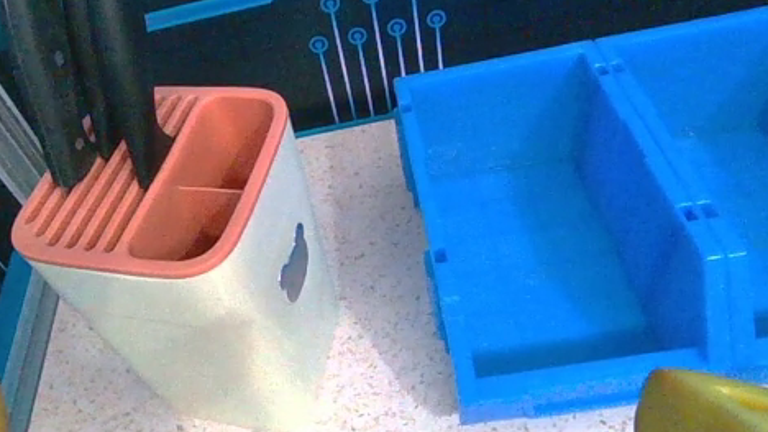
gripper to the blue tray at 608,247: go left or go right? Answer in a sentence.
Answer:
For the blue tray at 608,247, it's right.
how much further forward from the gripper tips to the blue tray at 608,247
Report lengths in millimeters. Tell me briefly.
Answer:
336 millimetres forward.
